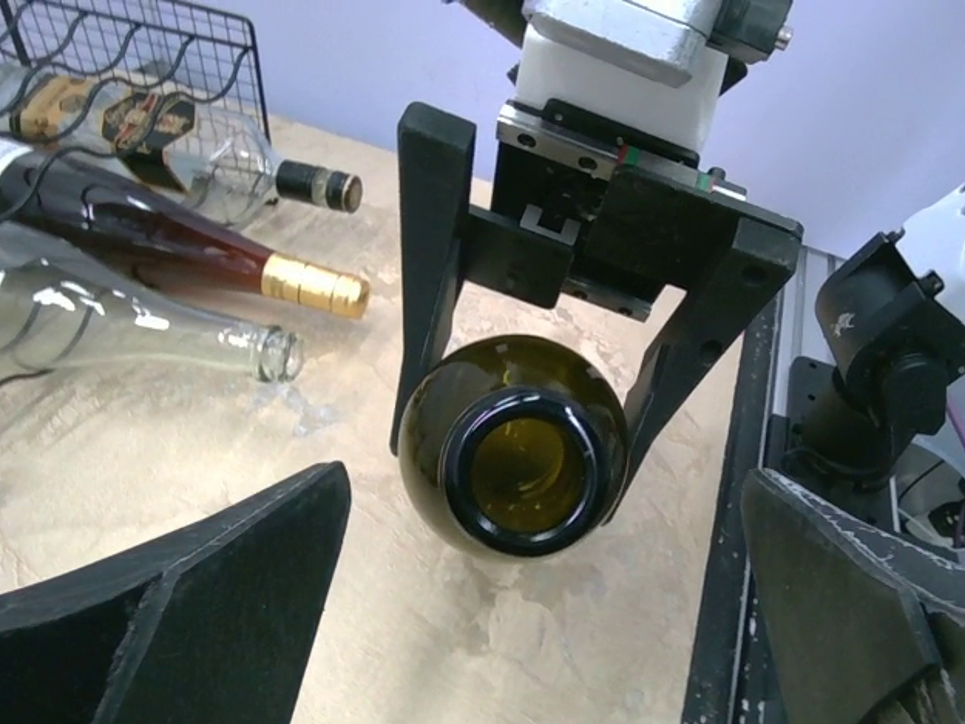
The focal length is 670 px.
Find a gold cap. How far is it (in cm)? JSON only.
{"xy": [306, 284], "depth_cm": 42.9}
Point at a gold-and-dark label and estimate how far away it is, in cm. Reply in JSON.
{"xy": [152, 116], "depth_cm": 47.4}
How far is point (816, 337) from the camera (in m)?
0.574
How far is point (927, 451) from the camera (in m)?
0.471
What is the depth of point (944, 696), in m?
0.069
